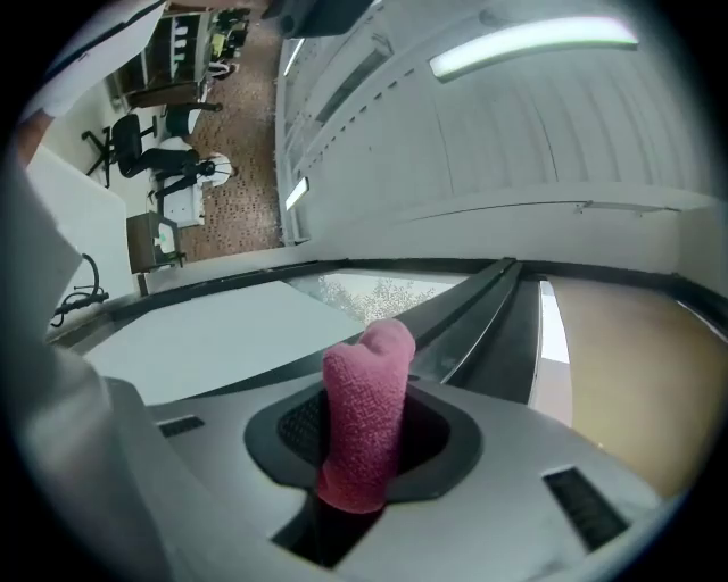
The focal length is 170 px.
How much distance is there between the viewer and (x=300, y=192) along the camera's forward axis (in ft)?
7.058

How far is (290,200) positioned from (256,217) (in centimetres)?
97.0

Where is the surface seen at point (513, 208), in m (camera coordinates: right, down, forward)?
(0.827, -0.424, 0.727)

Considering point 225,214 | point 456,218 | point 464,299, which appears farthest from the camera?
point 225,214

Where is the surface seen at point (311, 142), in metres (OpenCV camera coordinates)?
(-0.865, -2.288, 2.221)

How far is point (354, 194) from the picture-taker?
72.33 inches

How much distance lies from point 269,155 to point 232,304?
3.671 m

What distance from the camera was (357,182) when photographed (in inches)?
68.80

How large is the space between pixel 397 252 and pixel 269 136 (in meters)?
3.901

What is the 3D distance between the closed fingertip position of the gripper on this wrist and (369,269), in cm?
140.0

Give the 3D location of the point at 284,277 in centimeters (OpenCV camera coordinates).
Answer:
(-74.0, -6.2, 150.0)

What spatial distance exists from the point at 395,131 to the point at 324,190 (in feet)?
4.725

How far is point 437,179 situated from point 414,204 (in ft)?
0.867

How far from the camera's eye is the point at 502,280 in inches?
15.32

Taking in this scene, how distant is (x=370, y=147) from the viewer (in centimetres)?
149.0

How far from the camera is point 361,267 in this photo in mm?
1669

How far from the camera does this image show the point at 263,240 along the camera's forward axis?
304.4cm

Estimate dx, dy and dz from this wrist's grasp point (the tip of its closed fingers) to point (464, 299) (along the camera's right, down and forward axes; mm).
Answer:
(165, -29, 142)

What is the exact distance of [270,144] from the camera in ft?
8.981

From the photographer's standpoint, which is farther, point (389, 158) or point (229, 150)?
point (229, 150)

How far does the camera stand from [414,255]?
1.308m

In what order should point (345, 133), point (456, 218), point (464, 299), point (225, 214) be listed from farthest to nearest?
point (225, 214)
point (345, 133)
point (456, 218)
point (464, 299)

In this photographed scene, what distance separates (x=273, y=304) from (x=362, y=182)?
5.218 ft

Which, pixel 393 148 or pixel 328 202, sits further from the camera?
pixel 328 202

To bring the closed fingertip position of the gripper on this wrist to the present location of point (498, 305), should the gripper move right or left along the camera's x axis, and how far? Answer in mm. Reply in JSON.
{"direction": "right", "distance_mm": 236}

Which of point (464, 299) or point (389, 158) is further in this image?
point (389, 158)
